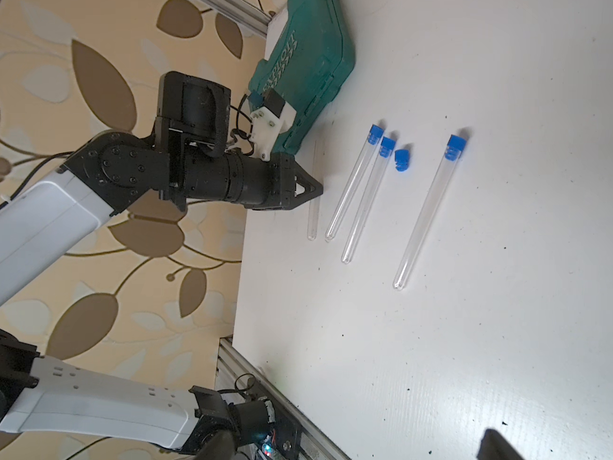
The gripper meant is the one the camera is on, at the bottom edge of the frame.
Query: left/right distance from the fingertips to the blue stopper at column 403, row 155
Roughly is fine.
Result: Something like 58 millimetres right.
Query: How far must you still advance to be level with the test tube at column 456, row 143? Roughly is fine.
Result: About 263 millimetres along the axis.
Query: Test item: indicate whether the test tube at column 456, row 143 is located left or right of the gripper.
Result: Easy: right.
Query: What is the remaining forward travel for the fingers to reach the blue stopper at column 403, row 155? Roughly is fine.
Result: Close to 317 millimetres.
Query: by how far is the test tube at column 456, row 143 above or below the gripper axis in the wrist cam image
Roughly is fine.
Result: Move 53 millimetres up.
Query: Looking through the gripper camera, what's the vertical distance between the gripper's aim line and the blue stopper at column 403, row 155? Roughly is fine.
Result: Offset is 35 millimetres up.
